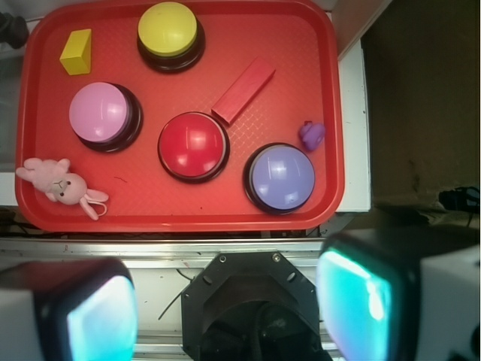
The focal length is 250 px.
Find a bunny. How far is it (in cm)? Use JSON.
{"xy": [49, 176], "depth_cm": 27.4}
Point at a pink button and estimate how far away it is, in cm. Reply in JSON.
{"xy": [99, 105], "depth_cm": 27.3}
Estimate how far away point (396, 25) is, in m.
0.299
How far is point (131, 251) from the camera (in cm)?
28.3
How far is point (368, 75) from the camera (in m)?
0.328
